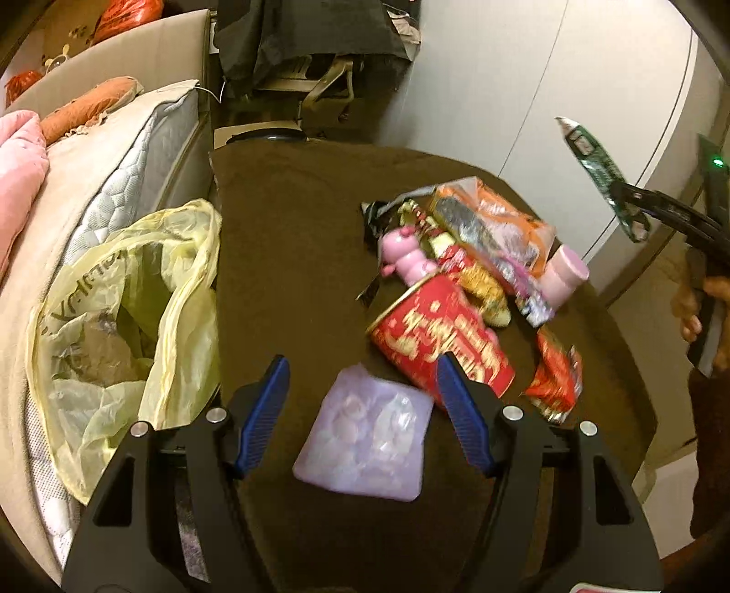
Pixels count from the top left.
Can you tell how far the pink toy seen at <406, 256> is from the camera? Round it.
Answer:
roughly 0.22 metres
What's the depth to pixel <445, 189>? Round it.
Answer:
roughly 0.27 metres
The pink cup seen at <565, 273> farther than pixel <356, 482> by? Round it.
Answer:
roughly 0.12 metres
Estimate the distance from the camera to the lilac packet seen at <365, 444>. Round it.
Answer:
roughly 0.14 metres
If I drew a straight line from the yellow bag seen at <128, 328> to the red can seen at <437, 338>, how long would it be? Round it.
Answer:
roughly 0.31 metres
